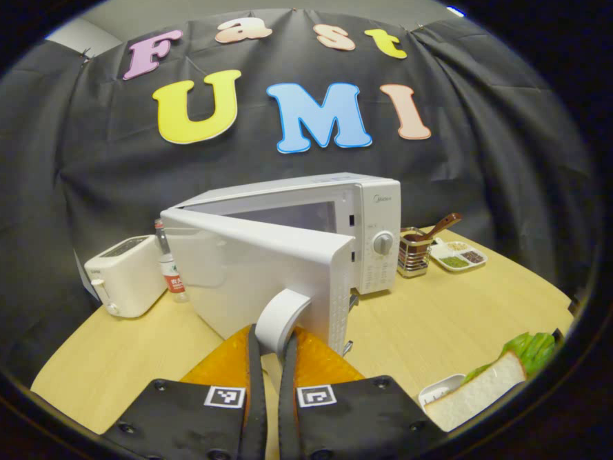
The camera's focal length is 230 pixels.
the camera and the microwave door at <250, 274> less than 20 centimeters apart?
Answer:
yes
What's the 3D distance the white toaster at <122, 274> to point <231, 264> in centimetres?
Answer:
39.1 centimeters
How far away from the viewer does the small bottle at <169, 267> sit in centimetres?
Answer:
45.0 centimeters
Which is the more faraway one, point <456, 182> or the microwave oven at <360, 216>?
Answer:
point <456, 182>
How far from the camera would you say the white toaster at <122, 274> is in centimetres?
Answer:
35.5 centimeters
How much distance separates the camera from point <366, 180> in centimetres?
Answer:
39.2 centimeters
